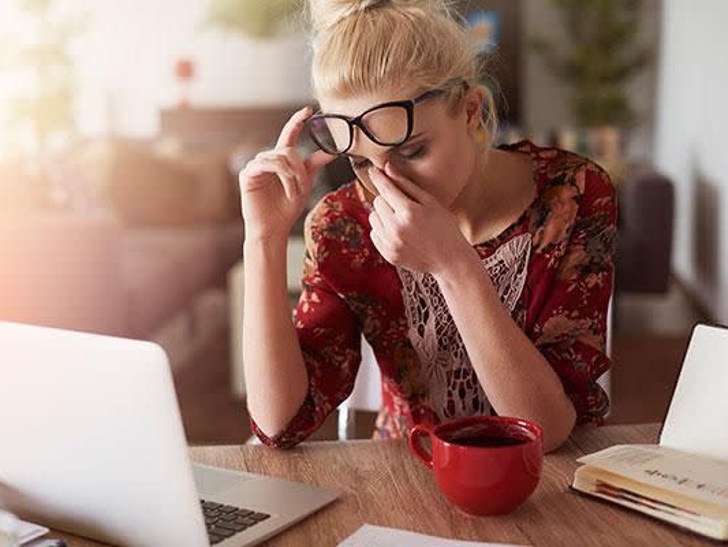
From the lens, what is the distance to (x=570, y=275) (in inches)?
56.7

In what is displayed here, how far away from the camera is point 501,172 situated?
4.98 feet

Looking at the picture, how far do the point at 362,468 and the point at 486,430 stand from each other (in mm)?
157

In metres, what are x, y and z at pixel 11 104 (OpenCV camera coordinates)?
(-1.97, -0.94, 6.51)

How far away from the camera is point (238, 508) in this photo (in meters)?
1.09

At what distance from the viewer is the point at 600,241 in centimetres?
146

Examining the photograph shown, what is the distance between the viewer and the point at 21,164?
3.90m

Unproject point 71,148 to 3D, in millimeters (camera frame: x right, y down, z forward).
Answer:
(-1403, -600, 5590)

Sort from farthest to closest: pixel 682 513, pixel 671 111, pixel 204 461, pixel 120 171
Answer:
1. pixel 671 111
2. pixel 120 171
3. pixel 204 461
4. pixel 682 513

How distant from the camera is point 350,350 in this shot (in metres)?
1.49

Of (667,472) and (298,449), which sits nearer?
(667,472)

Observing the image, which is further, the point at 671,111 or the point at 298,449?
the point at 671,111

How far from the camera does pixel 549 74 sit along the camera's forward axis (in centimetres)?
736

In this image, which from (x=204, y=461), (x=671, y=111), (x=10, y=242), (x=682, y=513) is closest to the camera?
(x=682, y=513)

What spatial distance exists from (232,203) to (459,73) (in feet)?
14.4

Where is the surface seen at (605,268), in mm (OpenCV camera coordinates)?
(298, -6, 1447)

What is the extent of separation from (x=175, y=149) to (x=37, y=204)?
212cm

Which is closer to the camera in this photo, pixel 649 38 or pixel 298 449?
pixel 298 449

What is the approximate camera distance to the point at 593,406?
1.38 meters

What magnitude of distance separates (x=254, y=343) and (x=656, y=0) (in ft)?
21.0

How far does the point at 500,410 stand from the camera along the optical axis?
131cm

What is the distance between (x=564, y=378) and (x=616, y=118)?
5.89 meters

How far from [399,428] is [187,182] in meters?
4.00
